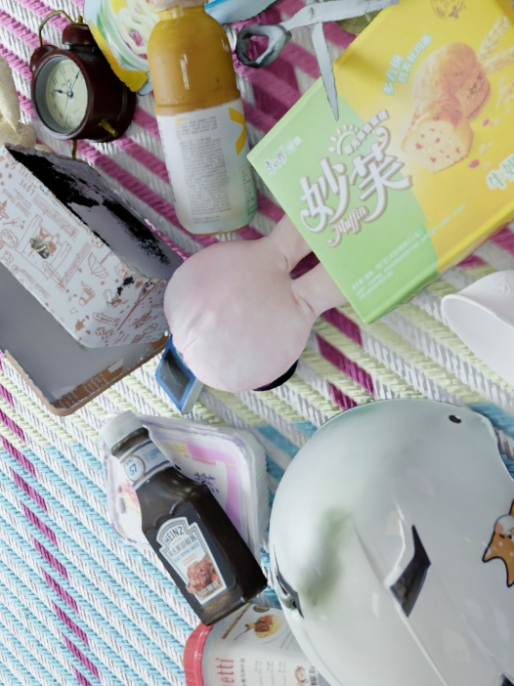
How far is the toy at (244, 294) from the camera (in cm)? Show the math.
Opposite edges: (184, 362), (323, 265)
True span ~ 13.4 cm
Span in pixels = sqrt((323 - 184)**2 + (362 - 265)**2) = 169 px
Focal length ~ 900 px
Distance = focal length * true span / span in pixels = 900 * 13.4 / 169 = 71.4 cm
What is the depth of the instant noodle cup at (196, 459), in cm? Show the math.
Opposite edges: (105, 487), (268, 487)
True span ~ 15.1 cm
Span in pixels = 268 - 105 = 163 px
Distance = focal length * true span / span in pixels = 900 * 15.1 / 163 = 83.4 cm
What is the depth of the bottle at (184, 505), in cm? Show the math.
Opposite edges: (101, 428), (256, 596)
True span ~ 19.9 cm
Span in pixels = sqrt((256 - 101)**2 + (596 - 428)**2) = 229 px
Distance = focal length * true span / span in pixels = 900 * 19.9 / 229 = 78.2 cm
